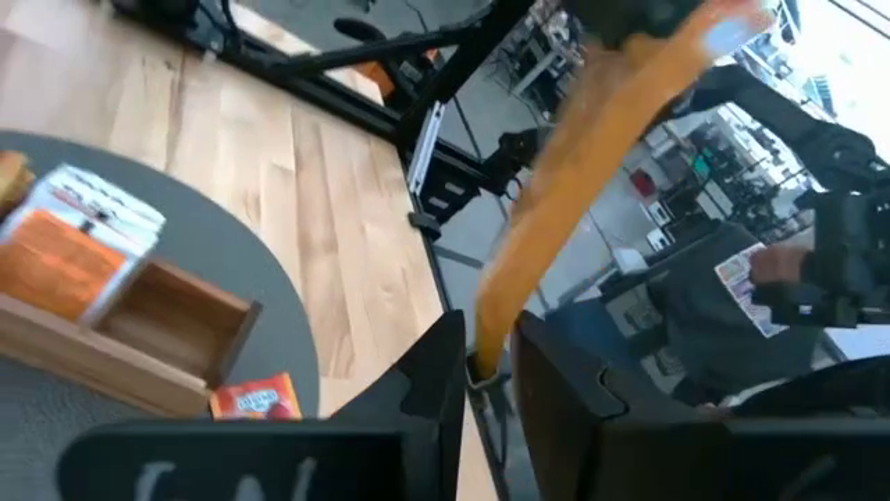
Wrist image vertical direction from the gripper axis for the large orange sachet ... down
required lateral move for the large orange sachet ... left
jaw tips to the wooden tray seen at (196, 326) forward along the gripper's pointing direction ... 20.7 centimeters
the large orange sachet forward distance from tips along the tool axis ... 19.7 centimeters
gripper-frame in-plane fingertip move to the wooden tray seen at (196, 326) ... left by 20.5 centimeters, down by 11.4 centimeters
